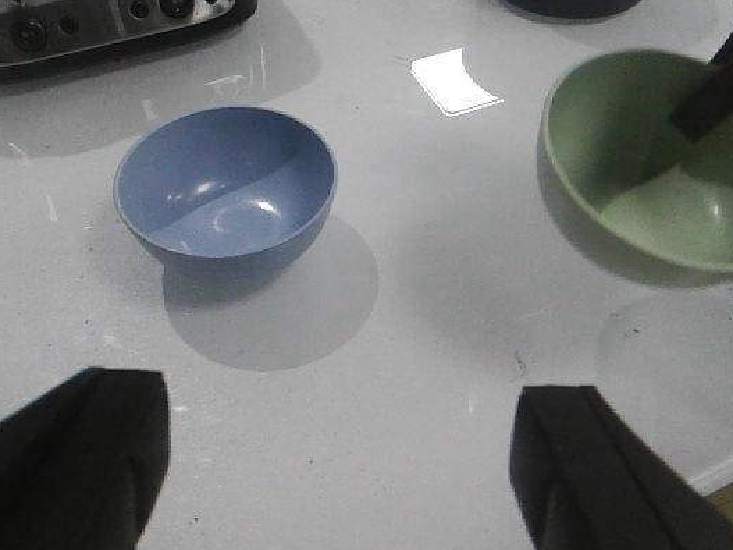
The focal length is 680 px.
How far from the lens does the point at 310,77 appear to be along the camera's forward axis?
22.39 inches

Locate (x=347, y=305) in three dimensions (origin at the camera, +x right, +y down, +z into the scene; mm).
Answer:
(-12, 19, 420)

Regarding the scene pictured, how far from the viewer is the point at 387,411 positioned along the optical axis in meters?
0.375

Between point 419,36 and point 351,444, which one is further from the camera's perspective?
point 419,36

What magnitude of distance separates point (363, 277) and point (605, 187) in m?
0.153

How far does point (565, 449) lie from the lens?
0.092 metres

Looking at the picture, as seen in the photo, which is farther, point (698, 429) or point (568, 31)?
point (568, 31)

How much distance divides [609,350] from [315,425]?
0.577 feet

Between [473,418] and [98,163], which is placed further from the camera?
[98,163]

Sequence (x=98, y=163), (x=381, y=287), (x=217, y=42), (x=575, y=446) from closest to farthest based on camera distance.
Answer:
(x=575, y=446), (x=381, y=287), (x=98, y=163), (x=217, y=42)

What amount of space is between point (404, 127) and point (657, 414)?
27.5 centimetres

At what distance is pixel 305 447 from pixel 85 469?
0.284 metres

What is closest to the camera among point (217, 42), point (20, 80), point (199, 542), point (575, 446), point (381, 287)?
point (575, 446)

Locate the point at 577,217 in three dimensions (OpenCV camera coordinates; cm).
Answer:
(10.0, -2.7, 32.7)

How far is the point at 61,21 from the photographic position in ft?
1.727

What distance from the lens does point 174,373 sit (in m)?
0.389

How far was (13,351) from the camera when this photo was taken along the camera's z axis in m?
0.397

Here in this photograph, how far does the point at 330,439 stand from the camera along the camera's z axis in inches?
14.35

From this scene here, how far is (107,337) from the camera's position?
15.91 inches

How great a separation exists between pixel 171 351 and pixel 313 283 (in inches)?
3.76

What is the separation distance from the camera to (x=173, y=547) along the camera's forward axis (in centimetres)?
32.9

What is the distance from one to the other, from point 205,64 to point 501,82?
250 millimetres

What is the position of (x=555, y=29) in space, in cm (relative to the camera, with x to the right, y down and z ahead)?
(16.9, -21.9, 61.6)
